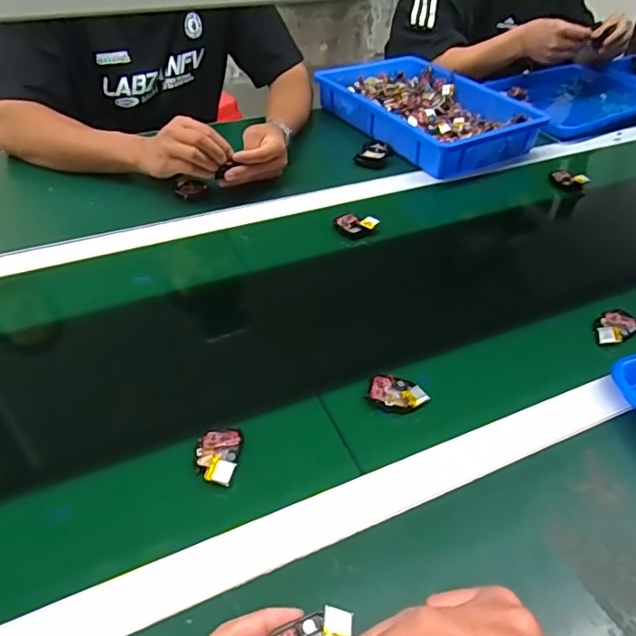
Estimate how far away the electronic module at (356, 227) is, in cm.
73.2
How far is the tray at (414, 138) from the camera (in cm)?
98.7
